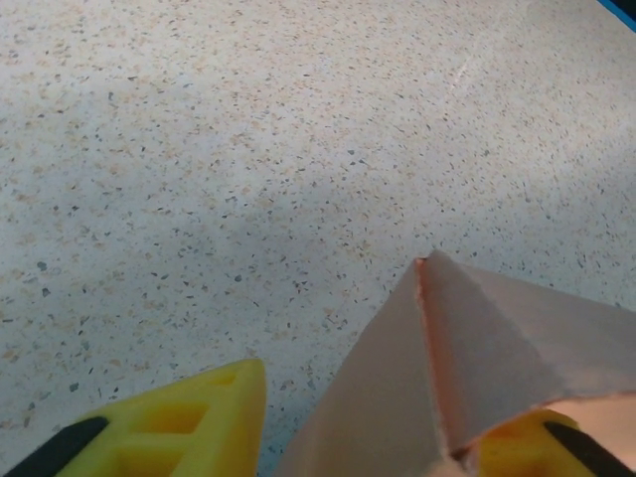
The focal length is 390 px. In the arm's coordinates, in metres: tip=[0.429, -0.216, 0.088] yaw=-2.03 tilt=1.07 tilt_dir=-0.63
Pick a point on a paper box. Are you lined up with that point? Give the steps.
Paper box: at (540, 358)
Spot straight below the gripper: (269, 420)
Error right in the image ≈ 0.020 m
Error up in the image ≈ -0.006 m, after correcting for the viewing angle (in raw pixels, the point is above the landing spot)
Image right, in the arm's axes = (cos(yaw), sin(yaw)) = (cos(-2.03), sin(-2.03)) = (-0.443, -0.896)
Image up, in the arm's axes = (-sin(yaw), cos(yaw)) = (0.896, -0.443)
Move = error right × image right + error up × image up = 0.020 × (-0.443, -0.896) + (-0.006) × (0.896, -0.443) = (-0.014, -0.015) m
New position = tip + move = (0.429, -0.216) + (-0.014, -0.015) = (0.415, -0.231) m
Length of the move = √((-0.014)² + (-0.015)²) = 0.021 m
Lined up (within 0.02 m)? 0.021 ≥ 0.02, so no
